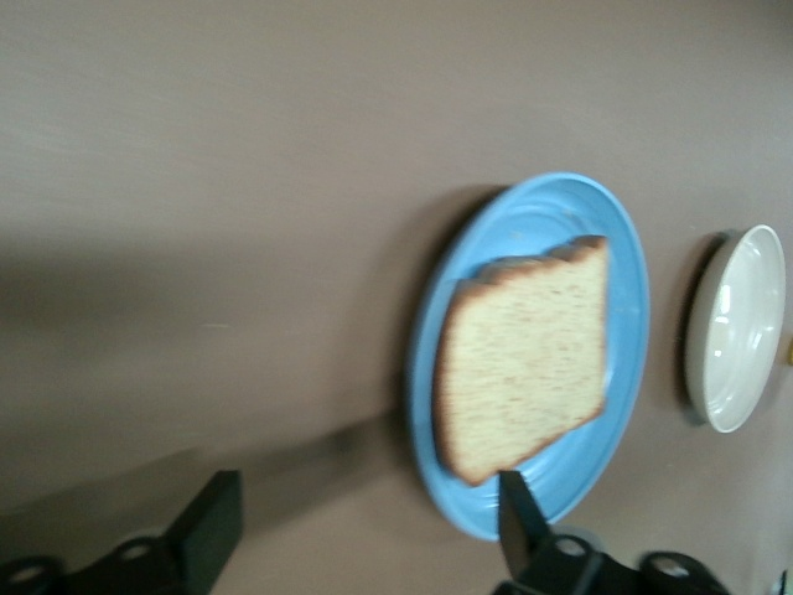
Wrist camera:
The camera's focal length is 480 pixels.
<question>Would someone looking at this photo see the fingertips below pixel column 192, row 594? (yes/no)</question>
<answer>No.</answer>
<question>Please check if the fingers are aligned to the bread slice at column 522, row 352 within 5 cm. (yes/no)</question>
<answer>no</answer>
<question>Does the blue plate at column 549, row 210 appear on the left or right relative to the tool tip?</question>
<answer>Right, as far as I can tell.</answer>
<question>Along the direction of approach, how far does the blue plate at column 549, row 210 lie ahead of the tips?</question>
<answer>Approx. 11.3 cm.</answer>
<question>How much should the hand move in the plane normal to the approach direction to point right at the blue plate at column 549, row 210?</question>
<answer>Move the gripper 9.3 cm right and 10.4 cm up.</answer>
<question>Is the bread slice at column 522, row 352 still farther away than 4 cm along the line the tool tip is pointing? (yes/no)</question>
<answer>yes</answer>
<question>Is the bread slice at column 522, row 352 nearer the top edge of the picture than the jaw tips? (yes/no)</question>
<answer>Yes.</answer>
